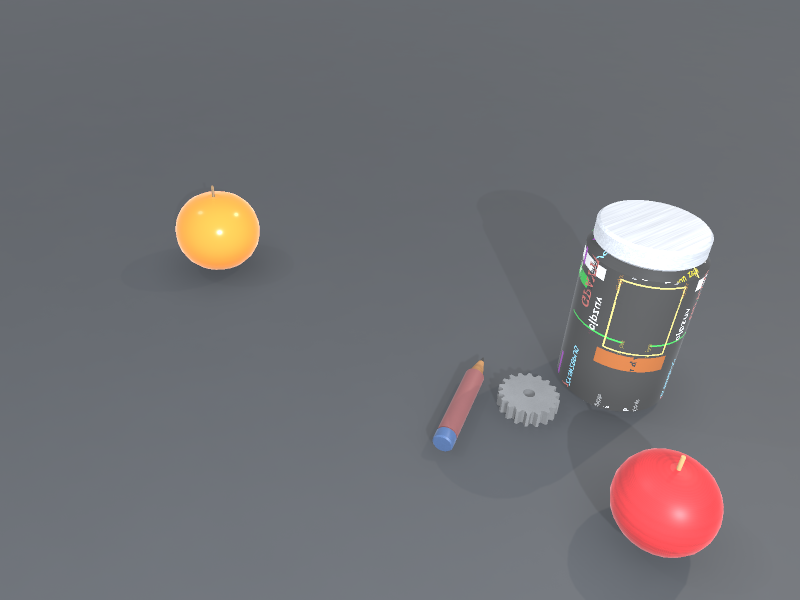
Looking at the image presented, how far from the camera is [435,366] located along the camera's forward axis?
0.517 m

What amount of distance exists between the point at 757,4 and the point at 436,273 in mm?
1789

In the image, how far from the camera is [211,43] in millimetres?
1293

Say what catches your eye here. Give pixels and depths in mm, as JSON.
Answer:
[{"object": "jar", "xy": [633, 303], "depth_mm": 423}, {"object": "marker", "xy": [459, 408], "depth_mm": 459}]

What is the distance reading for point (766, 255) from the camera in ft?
2.238

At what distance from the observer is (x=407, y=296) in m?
0.595

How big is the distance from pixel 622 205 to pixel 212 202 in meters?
0.350

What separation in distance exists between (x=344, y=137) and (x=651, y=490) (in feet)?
2.224

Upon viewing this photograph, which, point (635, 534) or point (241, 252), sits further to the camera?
point (241, 252)

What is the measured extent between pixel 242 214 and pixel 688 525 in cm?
43.1

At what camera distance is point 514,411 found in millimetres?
468

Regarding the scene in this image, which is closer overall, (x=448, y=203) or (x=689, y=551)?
(x=689, y=551)

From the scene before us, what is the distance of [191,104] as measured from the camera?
3.270ft

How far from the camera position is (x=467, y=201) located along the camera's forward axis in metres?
0.760

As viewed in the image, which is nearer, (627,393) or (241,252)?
(627,393)

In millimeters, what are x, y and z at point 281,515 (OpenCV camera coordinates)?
(-73, 132, 398)

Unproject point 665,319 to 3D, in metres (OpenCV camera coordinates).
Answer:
(0.174, 0.013, 0.427)

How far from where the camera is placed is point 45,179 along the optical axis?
765mm
